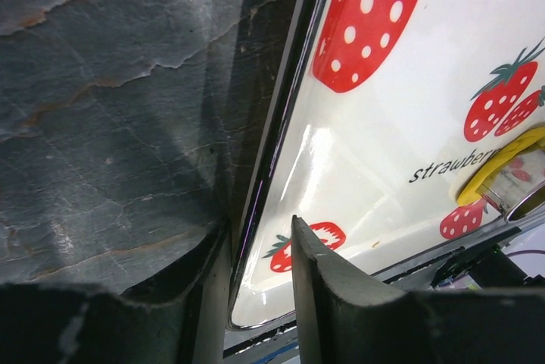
the yellow dough located at [540, 138] horizontal offset from tool tip	Right by 8.4 inches.
